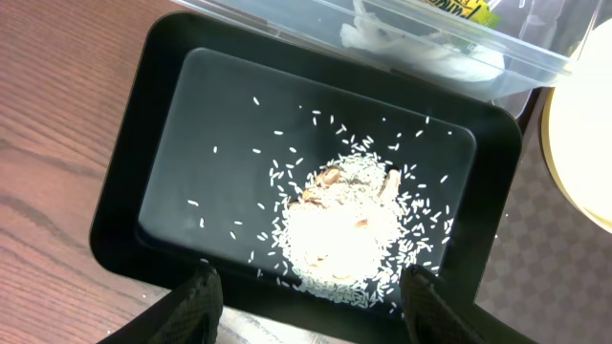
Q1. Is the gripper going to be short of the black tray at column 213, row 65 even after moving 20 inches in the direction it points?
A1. no

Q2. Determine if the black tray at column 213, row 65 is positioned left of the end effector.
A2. yes

